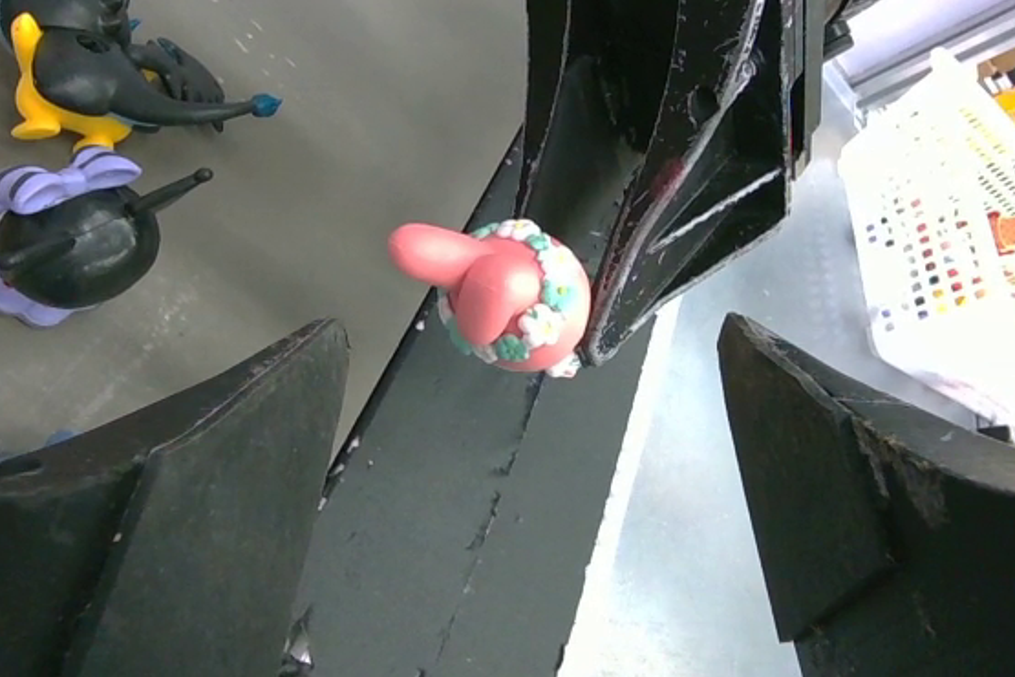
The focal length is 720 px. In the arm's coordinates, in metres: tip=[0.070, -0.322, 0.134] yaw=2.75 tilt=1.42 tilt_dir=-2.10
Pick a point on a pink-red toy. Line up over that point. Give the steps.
Pink-red toy: at (512, 288)
Spot straight below the gripper: (288, 437)
Gap right in the image ~ 0.011 m
Gap up in the image ~ 0.021 m
Image right, in the arm's axes = (cos(yaw), sin(yaw)) = (cos(2.75), sin(2.75)) = (-0.924, 0.382)
Image up, in the arm's axes = (-sin(yaw), cos(yaw)) = (-0.382, -0.924)
Move = gap right * image right + gap up * image up = 0.011 * (-0.924, 0.382) + 0.021 * (-0.382, -0.924) = (-0.018, -0.015) m
Goal = tip + move = (0.070, -0.322) + (-0.018, -0.015) = (0.052, -0.337) m
Length of the move = sqrt((-0.018)**2 + (-0.015)**2) = 0.023 m
Already lined up (within 0.02 m)? 0.023 >= 0.02, so no
